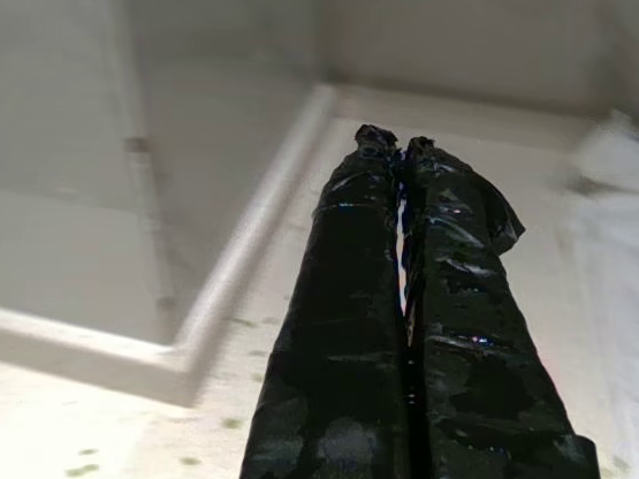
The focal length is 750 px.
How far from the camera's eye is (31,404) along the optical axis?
52.7cm

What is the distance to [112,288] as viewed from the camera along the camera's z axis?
1.600ft

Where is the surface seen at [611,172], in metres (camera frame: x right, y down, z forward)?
(0.266, -0.061, 0.694)

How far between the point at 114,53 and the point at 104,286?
17.1cm

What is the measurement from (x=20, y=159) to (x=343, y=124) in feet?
1.344

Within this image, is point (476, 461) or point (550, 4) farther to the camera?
point (550, 4)

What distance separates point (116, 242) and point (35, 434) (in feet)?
0.505

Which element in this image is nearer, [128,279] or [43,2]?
[43,2]

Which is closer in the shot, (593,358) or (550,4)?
(593,358)

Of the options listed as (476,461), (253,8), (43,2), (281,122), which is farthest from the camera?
(281,122)

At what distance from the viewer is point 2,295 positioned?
1.730ft

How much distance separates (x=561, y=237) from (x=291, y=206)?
9.41 inches

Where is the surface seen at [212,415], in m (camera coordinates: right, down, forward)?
(-0.074, 0.120, 0.520)

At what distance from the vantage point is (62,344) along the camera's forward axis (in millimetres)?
524

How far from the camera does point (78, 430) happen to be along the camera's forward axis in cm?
51.2

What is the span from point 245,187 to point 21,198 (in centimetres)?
18.5

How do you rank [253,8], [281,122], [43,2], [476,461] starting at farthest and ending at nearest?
[281,122], [253,8], [43,2], [476,461]

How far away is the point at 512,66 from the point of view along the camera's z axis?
2.466ft

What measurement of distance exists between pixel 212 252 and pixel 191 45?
160mm

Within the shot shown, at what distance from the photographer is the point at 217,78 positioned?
49.7 centimetres

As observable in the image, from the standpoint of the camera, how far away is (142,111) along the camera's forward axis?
0.402 meters

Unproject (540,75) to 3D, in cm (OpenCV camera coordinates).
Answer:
(21.8, -16.2, 75.1)

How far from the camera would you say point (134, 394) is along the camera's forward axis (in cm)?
53.0
